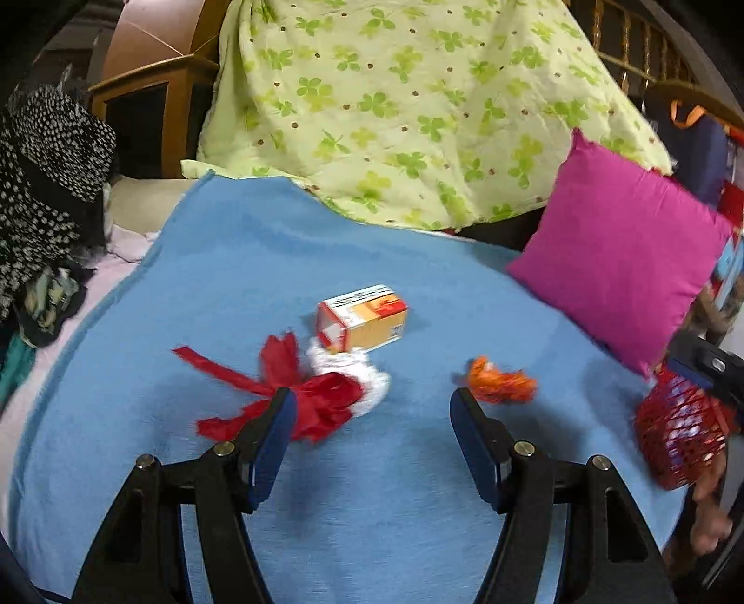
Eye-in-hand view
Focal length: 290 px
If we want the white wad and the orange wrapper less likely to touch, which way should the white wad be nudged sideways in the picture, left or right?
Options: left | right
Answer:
left
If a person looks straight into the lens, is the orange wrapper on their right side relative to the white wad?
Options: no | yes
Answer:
no
